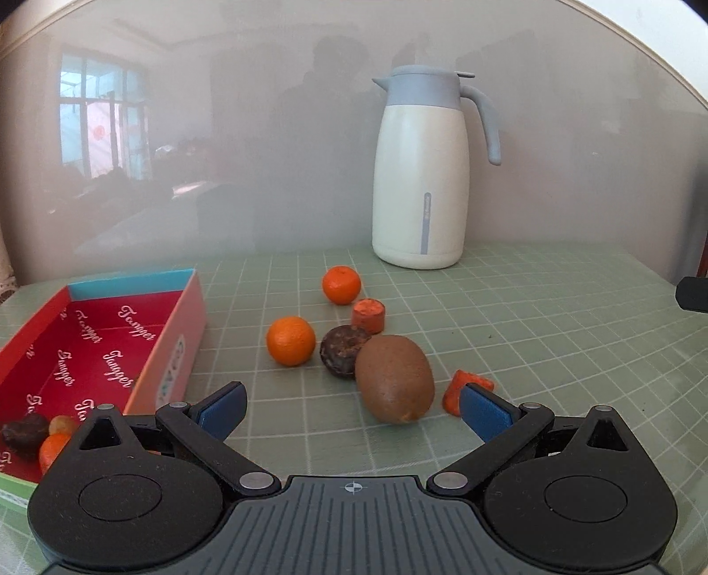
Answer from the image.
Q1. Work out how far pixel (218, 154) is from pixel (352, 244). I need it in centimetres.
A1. The distance is about 25.9 centimetres.

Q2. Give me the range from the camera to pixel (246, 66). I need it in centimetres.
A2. Pixel (246, 66) sits about 37.5 centimetres away.

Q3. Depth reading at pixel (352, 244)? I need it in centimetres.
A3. Looks like 52.8 centimetres.

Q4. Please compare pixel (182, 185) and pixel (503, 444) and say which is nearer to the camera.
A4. Pixel (503, 444) is in front.

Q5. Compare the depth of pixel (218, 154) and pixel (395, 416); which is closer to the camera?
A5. Closer: pixel (395, 416)

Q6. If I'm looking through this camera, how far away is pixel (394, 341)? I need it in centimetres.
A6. Pixel (394, 341) sits about 21.0 centimetres away.

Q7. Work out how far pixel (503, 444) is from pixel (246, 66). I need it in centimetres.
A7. Roughly 53.0 centimetres in a straight line.

